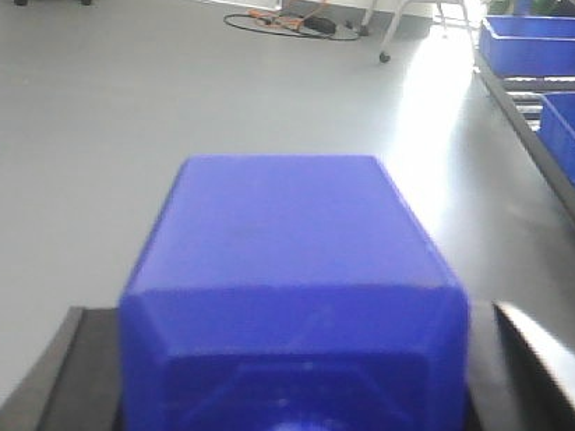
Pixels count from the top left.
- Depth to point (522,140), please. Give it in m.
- 2.4 metres.
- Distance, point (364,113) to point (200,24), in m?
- 1.3 metres.
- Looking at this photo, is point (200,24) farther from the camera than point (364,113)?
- Yes.
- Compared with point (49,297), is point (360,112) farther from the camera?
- Yes.
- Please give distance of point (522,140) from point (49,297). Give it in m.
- 1.6 metres.
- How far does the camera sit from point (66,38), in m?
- 3.2 metres.
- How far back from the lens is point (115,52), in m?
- 3.1 metres.
